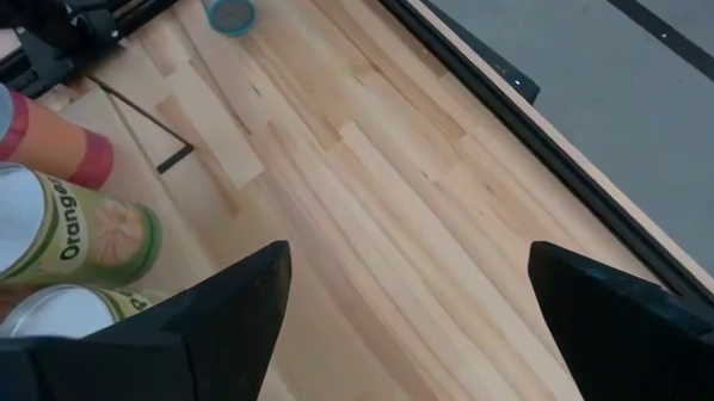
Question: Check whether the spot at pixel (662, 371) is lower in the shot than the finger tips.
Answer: Yes

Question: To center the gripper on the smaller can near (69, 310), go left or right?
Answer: Left

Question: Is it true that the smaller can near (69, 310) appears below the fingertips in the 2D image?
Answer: Yes

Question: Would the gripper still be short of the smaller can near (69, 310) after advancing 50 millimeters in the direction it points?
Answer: Yes

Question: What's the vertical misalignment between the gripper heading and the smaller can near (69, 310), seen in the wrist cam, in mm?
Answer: 72 millimeters down

